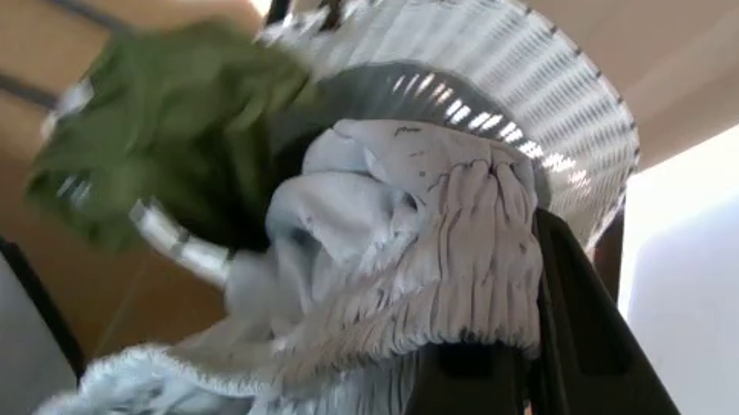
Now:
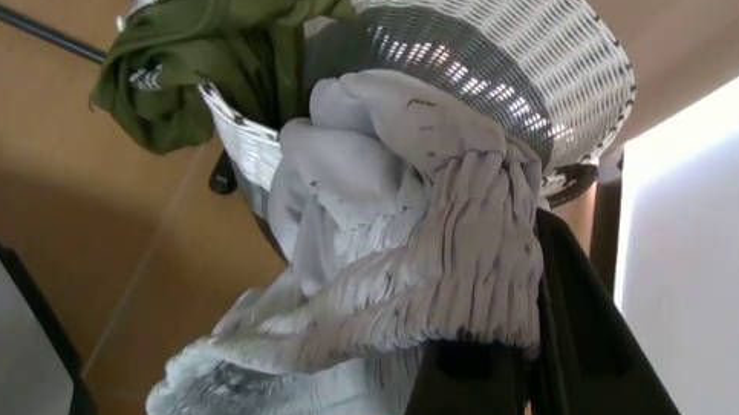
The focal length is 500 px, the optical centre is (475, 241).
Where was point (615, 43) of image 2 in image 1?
[619, 100]
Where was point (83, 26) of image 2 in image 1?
[43, 72]
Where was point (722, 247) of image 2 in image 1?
[728, 301]
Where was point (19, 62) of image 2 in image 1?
out of view
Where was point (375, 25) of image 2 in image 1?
[357, 80]
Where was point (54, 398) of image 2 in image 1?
out of view
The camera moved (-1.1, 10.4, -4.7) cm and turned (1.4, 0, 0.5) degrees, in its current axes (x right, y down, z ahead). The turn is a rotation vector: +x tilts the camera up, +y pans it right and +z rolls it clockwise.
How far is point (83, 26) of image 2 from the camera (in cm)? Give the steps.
In image 1: (43, 72)
Lens distortion: small
Without the rotation = (43, 72) rotated by (-1.4, 0, -0.5) degrees = (45, 89)
Disparity in y = 89 − 26 = 63 px
Pixels from centre = 89 − 241 = -152 px
Depth = (focal length × move down − pixels from centre × move ahead) ÷ disparity = (500 × 10.4 − (-152) × (-4.7)) ÷ 63 = (5200 − 714.4) ÷ 63 = 4485.6 ÷ 63 = 71.2 cm
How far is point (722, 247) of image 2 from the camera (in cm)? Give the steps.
In image 1: (728, 301)
Lens distortion: small
Without the rotation = (728, 301) rotated by (-1.4, 0, -0.5) degrees = (729, 311)
Disparity in y = 311 − 247 = 64 px
Pixels from centre = 311 − 241 = 70 px
Depth = (focal length × move down − pixels from centre × move ahead) ÷ disparity = (500 × 10.4 − 70 × (-4.7)) ÷ 64 = (5200 − (-329)) ÷ 64 = 5529 ÷ 64 = 86.4 cm
